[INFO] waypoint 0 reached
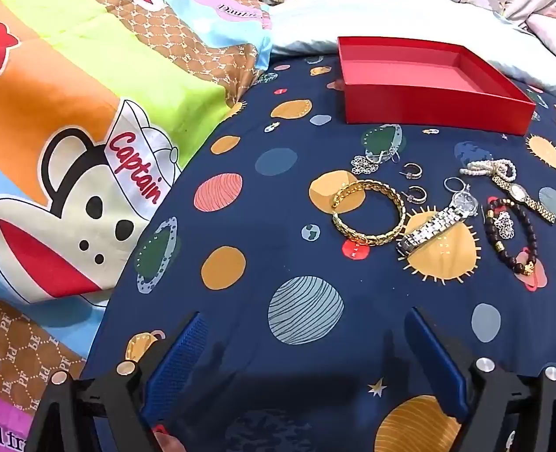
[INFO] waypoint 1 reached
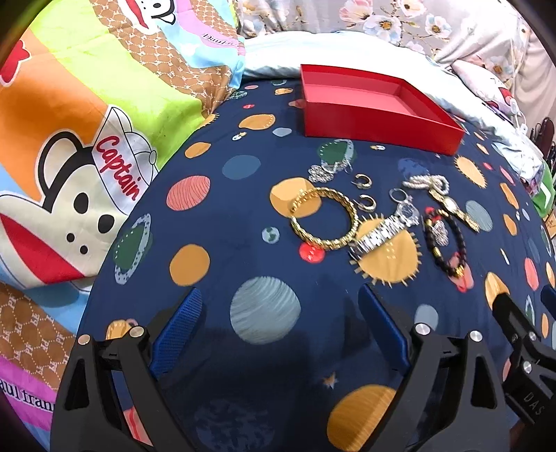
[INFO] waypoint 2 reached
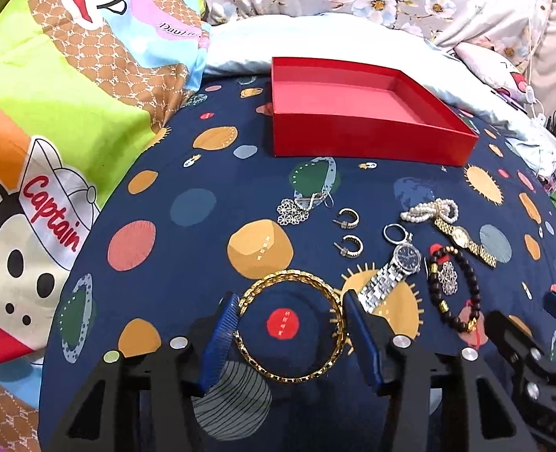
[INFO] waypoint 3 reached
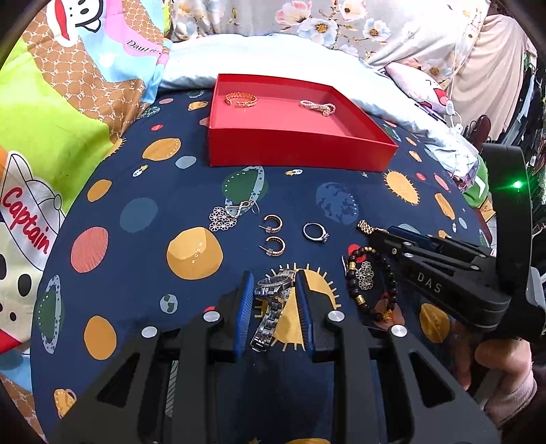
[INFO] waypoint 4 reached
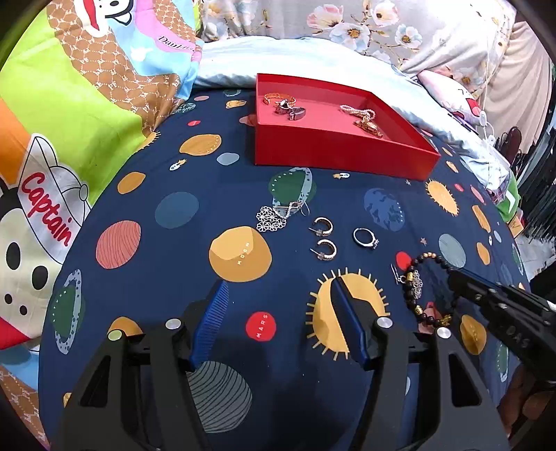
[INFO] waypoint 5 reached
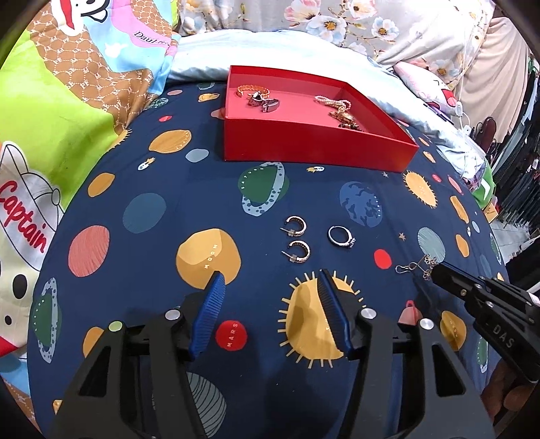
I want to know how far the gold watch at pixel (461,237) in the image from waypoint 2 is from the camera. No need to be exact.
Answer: 17 cm
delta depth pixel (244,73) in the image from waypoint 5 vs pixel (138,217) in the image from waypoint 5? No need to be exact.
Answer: 16 cm
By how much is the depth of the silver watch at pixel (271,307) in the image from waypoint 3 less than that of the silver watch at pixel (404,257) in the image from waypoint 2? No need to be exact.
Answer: 3 cm
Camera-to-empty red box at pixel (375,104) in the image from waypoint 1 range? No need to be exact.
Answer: 32 cm
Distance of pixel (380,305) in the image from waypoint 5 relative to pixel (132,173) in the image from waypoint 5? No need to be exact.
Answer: 25 cm
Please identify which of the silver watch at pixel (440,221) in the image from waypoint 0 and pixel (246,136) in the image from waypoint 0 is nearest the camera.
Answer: the silver watch at pixel (440,221) in the image from waypoint 0
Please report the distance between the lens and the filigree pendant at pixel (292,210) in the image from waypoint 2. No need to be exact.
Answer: 19 cm
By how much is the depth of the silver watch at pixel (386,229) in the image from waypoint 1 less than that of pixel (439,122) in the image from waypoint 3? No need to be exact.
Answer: 48 cm
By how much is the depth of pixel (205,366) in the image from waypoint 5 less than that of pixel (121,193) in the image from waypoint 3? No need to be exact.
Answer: 8 cm
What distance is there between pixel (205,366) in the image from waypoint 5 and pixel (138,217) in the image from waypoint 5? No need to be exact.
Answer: 12 cm
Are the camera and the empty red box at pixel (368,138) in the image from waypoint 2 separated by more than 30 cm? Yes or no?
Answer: no
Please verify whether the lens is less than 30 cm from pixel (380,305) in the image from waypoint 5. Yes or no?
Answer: yes
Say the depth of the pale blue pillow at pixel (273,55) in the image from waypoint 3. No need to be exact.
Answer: 57 cm
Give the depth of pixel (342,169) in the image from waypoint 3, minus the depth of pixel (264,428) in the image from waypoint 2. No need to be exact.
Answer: 16 cm
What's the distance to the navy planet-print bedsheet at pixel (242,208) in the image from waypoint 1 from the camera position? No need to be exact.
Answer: 18 cm
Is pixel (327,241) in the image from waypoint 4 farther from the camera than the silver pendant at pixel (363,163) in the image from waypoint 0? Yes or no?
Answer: no
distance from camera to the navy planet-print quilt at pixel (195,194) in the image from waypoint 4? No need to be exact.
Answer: 18 cm
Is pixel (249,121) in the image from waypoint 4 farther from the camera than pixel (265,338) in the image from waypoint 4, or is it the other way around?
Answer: pixel (249,121) in the image from waypoint 4
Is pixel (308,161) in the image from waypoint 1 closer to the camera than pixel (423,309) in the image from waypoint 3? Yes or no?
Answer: no
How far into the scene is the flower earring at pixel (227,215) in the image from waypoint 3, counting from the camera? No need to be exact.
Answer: 18 cm
